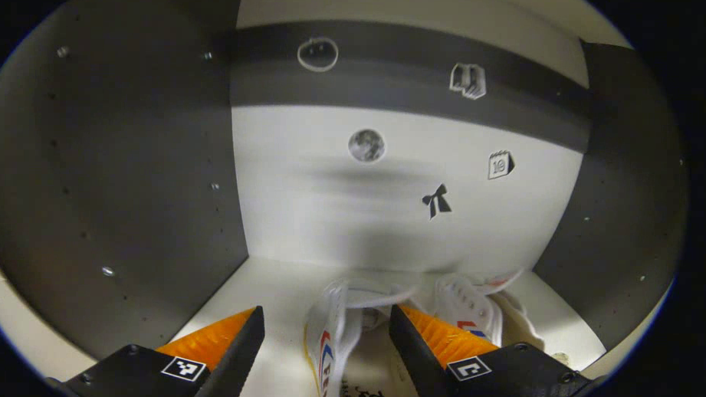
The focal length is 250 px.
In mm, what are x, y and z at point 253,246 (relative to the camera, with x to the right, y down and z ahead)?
(-138, 76, 315)

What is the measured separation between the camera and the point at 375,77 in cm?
22.4

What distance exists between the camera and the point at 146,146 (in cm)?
12.1

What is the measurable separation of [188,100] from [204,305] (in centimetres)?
23.1

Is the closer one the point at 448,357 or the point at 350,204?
the point at 448,357

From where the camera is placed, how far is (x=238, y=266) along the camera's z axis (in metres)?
0.30

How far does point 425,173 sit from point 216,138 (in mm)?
230

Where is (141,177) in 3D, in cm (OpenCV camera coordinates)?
(-14.4, -1.8, 12.1)

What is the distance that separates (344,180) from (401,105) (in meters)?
0.11

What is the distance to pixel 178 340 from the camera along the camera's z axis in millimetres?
75

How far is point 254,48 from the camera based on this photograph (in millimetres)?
205

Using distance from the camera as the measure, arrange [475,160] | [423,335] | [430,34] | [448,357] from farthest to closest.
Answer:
[475,160]
[430,34]
[423,335]
[448,357]

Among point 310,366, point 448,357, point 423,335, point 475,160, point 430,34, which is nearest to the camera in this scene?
point 448,357

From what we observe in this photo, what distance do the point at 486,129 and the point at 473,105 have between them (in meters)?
0.04

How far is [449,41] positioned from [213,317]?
16.03 inches

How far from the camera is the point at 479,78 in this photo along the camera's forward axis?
218 mm

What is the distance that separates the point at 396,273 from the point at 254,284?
188 mm

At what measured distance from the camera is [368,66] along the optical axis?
21.9 cm

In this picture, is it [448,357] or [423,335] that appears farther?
[423,335]

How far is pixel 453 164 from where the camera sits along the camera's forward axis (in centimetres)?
26.3

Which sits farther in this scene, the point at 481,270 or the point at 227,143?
the point at 481,270

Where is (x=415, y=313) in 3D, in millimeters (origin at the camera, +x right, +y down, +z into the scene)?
(39, 78, 130)

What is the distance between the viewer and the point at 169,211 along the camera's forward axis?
0.513 ft
